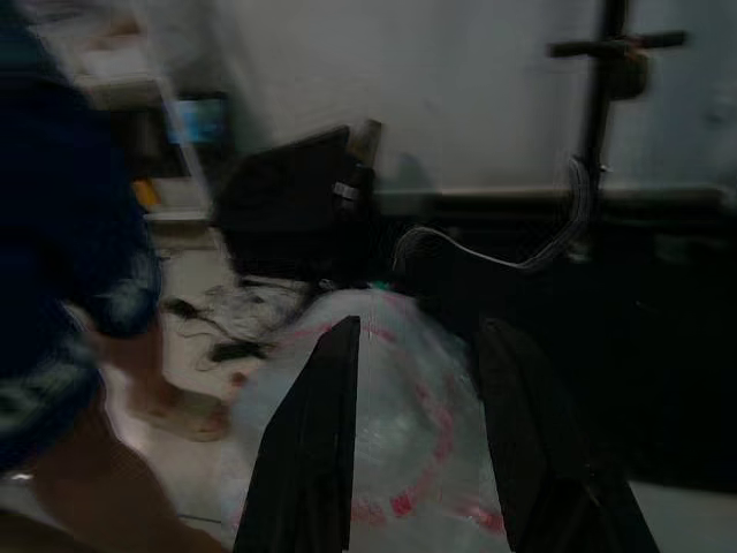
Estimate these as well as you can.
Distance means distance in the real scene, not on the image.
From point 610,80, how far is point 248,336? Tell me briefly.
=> It's about 1.041 meters.
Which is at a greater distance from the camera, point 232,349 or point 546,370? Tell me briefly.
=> Probably point 232,349.
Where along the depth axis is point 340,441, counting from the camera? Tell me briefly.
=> It's about 0.071 meters away.
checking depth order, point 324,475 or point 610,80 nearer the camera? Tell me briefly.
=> Looks like point 324,475.
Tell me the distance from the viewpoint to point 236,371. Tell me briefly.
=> Roughly 1.152 meters.
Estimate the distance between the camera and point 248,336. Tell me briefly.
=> The depth is 1.230 meters.
